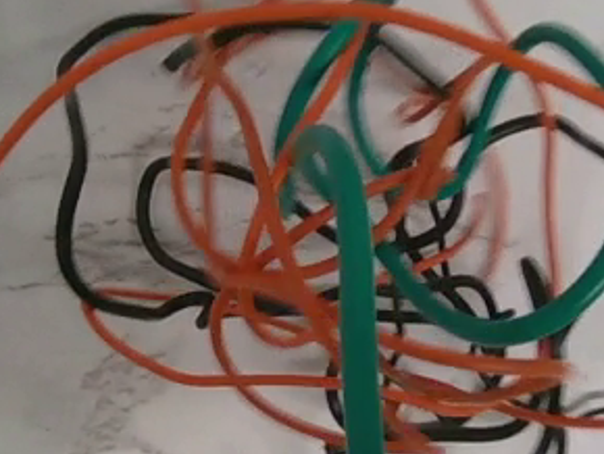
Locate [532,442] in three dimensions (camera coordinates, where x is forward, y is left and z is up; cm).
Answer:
(19.7, -5.7, -5.4)

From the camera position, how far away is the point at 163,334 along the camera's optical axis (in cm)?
17.7

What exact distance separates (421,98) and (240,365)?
0.077 metres

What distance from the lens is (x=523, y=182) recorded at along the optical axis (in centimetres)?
20.2

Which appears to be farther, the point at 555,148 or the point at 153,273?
the point at 555,148

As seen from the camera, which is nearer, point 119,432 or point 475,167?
point 119,432

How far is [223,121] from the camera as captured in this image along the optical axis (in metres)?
0.185

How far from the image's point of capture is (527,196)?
0.202 m

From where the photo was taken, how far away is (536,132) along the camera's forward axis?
205 millimetres

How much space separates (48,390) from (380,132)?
0.306 ft

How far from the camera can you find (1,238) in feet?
0.560

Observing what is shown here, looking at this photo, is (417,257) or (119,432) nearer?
(119,432)

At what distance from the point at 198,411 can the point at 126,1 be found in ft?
0.296

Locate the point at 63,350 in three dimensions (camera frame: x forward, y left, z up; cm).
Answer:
(17.1, 4.9, -2.6)

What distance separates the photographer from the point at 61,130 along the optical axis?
0.176 meters

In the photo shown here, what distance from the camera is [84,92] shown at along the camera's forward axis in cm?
17.8

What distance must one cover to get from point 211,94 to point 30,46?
0.038 m
